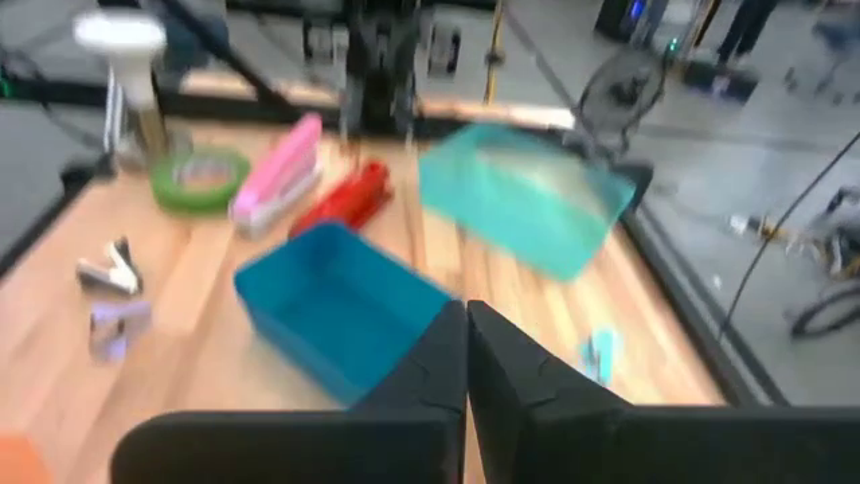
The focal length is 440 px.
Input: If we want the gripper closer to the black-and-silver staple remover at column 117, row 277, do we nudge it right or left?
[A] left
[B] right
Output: A
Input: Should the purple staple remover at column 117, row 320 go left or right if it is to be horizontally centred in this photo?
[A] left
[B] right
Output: B
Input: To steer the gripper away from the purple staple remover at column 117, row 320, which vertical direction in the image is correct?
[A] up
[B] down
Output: A
